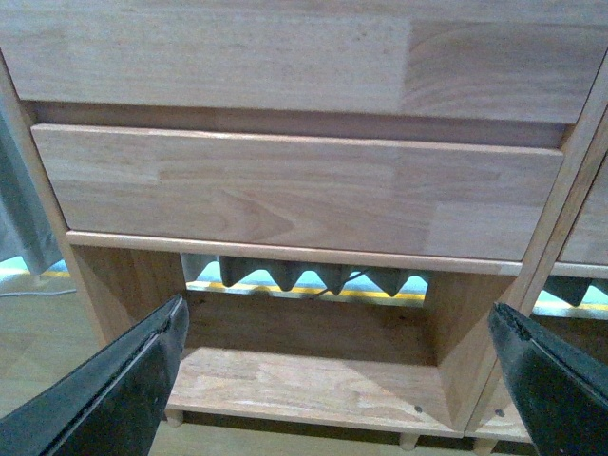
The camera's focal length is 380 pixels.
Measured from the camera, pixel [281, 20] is 12.9 inches away.
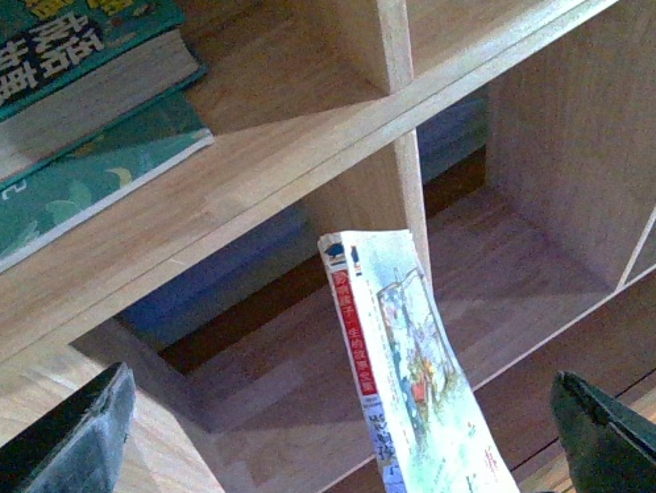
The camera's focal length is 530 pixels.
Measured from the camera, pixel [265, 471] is 30.9 inches away.
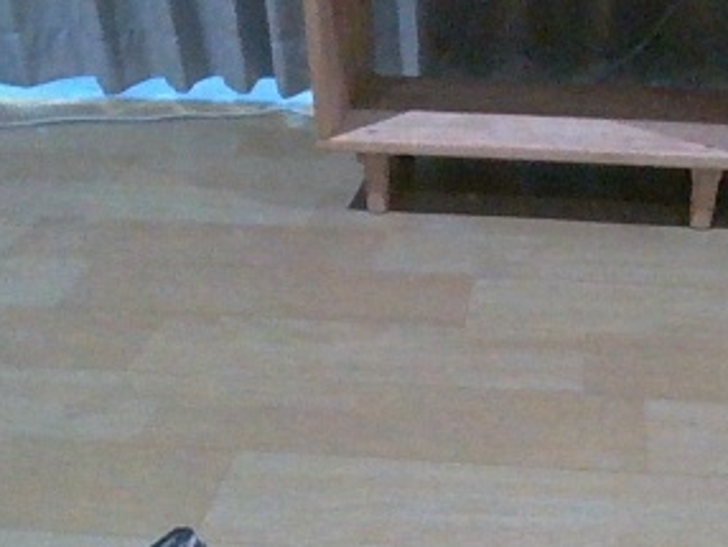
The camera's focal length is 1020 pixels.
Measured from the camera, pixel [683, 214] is 55.6 inches away.
